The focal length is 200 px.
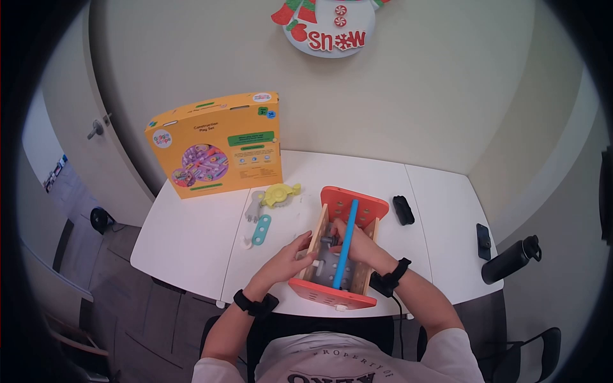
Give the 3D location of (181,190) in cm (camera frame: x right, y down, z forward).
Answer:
(-47.5, -1.7, 57.7)

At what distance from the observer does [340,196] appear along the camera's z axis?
483 mm

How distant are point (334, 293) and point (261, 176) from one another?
450 millimetres

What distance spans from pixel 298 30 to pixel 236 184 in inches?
20.73

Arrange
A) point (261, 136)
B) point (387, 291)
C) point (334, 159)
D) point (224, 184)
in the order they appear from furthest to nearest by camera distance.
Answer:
point (334, 159)
point (224, 184)
point (261, 136)
point (387, 291)

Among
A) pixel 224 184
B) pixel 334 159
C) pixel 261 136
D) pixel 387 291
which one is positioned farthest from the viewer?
pixel 334 159

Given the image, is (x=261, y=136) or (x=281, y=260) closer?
(x=281, y=260)

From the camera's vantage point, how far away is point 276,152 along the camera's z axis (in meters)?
0.564

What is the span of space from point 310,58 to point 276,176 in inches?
15.77

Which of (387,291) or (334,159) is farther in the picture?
(334,159)

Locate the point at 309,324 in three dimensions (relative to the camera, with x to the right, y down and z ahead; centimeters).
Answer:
(-1.7, 34.0, 43.8)

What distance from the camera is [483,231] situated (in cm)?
61.5

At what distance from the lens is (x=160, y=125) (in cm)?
38.4

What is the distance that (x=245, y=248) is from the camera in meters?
0.522

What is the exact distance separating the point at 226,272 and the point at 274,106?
0.465 metres

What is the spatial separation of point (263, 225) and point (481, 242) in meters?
0.837

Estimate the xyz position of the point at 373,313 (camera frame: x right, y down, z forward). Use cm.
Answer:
(15.2, 31.0, 43.1)

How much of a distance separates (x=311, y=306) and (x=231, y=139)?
1.581 ft

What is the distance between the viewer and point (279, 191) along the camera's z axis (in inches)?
24.01

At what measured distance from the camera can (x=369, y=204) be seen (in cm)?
47.7

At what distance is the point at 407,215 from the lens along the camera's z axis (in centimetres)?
61.3

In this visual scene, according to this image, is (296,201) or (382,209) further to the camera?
(296,201)

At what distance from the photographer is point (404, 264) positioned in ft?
1.194
